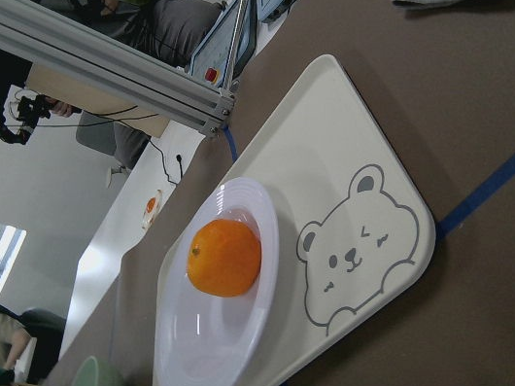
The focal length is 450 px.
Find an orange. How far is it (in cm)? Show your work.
Pixel: (224, 251)
Edge pixels: (219, 296), (230, 220)
Apparent span = sqrt((230 - 219)^2 + (296 - 220)^2) = 77 px
Actual span ≈ 7.2 cm
Distance from the camera = focal length * actual span / apparent span = 450 * 7.2 / 77 = 42.1 cm
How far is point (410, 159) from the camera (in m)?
0.314
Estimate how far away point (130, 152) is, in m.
1.580
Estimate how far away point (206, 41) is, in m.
1.161
